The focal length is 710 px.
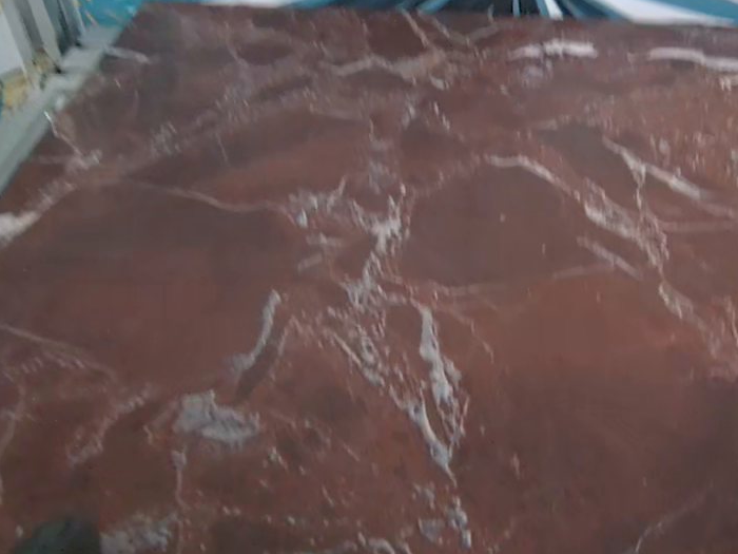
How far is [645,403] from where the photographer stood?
269 mm

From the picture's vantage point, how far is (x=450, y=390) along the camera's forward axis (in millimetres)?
279

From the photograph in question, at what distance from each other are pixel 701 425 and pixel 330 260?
0.533 ft

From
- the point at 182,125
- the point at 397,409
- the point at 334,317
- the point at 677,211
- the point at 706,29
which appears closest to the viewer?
the point at 397,409

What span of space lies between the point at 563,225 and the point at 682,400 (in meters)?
0.093

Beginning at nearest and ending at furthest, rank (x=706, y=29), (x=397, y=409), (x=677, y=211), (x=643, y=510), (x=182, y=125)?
(x=643, y=510)
(x=397, y=409)
(x=677, y=211)
(x=182, y=125)
(x=706, y=29)

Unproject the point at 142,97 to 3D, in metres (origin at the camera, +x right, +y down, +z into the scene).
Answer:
(-0.128, -0.098, 0.410)

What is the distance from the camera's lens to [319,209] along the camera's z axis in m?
0.345

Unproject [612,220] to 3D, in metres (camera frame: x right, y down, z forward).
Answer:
(0.116, -0.026, 0.328)

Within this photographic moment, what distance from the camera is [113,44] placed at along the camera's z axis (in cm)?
45.0

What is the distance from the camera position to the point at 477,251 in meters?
0.322

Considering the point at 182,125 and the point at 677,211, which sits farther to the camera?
the point at 182,125

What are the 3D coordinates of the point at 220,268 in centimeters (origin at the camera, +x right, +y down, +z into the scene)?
(-6.4, -0.6, 32.5)

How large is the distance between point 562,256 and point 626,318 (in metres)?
0.039

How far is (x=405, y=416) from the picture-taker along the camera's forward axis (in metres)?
0.273

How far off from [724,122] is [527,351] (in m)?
0.188

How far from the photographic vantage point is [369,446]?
26.8 cm

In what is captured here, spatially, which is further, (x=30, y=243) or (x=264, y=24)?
(x=264, y=24)

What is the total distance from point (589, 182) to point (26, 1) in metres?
0.379

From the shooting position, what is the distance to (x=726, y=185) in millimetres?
338

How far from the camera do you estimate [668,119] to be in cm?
37.2

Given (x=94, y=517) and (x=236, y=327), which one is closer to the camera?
(x=94, y=517)

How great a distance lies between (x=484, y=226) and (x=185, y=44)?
9.34 inches
